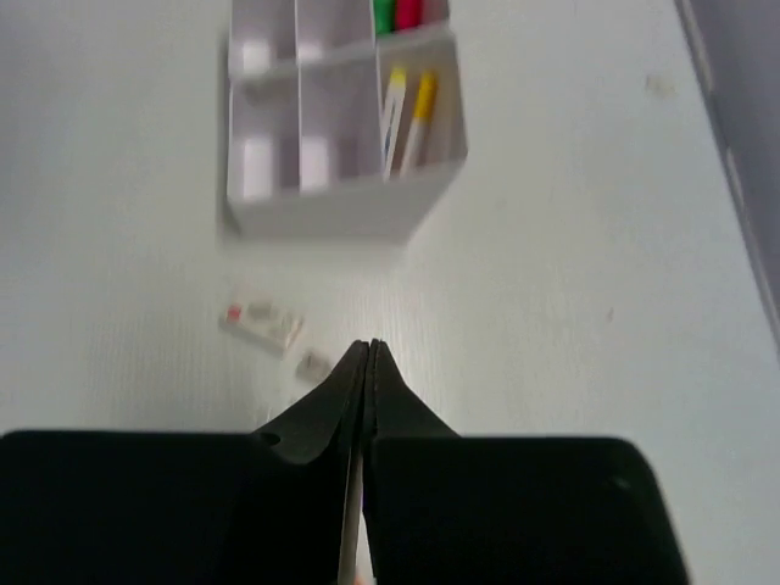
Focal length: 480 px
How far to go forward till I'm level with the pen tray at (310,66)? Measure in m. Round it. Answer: 0.25 meters
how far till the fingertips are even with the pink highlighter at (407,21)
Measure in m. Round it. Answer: 0.32 meters
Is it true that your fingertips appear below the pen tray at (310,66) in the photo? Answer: Yes
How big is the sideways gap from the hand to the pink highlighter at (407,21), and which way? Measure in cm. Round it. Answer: 2 centimeters right
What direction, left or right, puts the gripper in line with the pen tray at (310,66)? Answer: Left
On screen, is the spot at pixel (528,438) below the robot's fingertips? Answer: Yes
